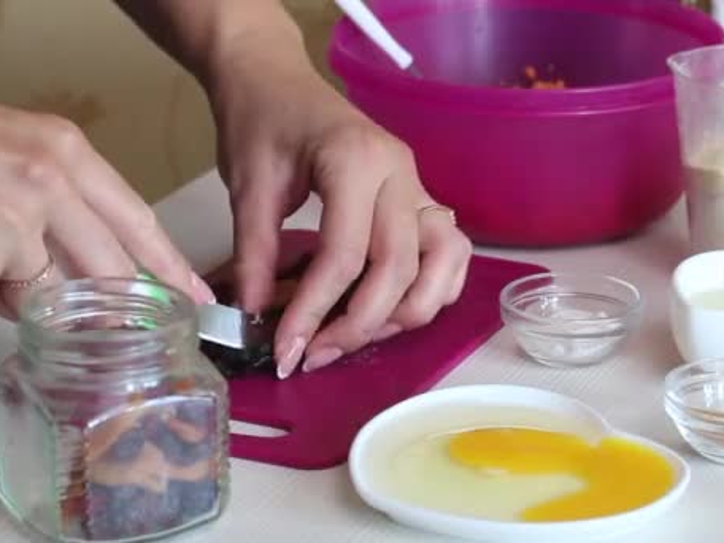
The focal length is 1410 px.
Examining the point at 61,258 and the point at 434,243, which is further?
the point at 434,243

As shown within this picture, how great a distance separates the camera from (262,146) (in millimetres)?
836

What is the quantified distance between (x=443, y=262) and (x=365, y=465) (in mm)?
190

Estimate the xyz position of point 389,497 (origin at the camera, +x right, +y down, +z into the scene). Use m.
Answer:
(0.01, 0.10, 0.61)

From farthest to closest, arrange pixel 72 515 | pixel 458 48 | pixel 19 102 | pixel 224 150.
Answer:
pixel 19 102, pixel 458 48, pixel 224 150, pixel 72 515

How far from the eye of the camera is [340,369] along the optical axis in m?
0.76

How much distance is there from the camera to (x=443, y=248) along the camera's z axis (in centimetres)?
80

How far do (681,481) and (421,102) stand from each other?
1.15 feet

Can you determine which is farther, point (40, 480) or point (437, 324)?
point (437, 324)

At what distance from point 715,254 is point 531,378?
129 millimetres

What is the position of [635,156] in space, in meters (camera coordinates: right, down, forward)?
(0.17, -0.07, 0.89)

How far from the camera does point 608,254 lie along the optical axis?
91 cm

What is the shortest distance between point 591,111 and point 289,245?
21cm

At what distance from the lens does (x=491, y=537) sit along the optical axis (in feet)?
1.93

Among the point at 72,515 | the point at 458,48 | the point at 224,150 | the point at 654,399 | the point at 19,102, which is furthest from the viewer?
the point at 19,102

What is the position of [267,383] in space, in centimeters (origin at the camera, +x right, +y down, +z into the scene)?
(-5, 6, 74)

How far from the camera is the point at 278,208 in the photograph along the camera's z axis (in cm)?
82

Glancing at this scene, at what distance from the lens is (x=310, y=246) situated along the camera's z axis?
0.88 m

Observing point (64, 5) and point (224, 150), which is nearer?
point (224, 150)

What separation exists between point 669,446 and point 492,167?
270mm

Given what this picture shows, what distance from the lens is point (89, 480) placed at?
0.58 m

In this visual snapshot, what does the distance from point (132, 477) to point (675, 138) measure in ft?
1.55

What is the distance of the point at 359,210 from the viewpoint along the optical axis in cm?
78
